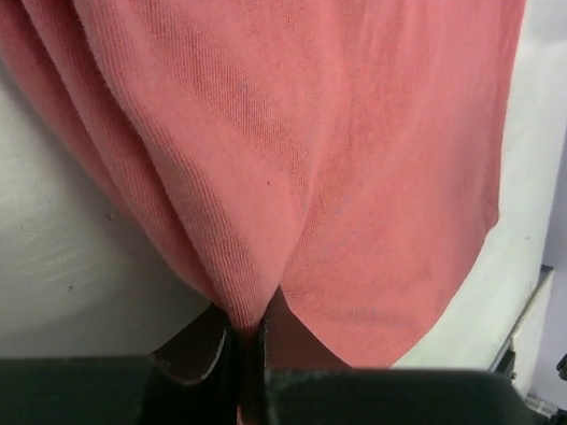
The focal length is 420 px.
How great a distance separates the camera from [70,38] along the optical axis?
0.082 m

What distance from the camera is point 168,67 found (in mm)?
96

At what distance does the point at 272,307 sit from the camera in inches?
4.44

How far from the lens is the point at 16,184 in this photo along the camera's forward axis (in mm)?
90

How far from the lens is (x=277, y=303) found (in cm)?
11.6

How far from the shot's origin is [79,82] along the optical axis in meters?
0.085

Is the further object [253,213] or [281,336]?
[253,213]

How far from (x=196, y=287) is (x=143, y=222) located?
0.023 m

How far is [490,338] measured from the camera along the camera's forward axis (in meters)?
0.487

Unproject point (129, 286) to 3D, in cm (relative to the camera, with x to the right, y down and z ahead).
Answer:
(-4.3, 2.1, 11.6)

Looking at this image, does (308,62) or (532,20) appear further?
(532,20)

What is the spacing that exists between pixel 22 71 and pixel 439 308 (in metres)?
0.278

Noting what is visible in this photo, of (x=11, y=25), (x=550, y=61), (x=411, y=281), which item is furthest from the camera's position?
(x=550, y=61)

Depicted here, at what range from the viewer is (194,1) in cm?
9.9

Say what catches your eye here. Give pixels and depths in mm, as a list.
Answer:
- shirt [352,132]: 170 mm

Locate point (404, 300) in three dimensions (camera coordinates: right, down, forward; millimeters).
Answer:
(69, 51, 240)

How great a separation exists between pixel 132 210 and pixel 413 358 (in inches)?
10.54

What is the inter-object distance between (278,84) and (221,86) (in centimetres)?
2.2
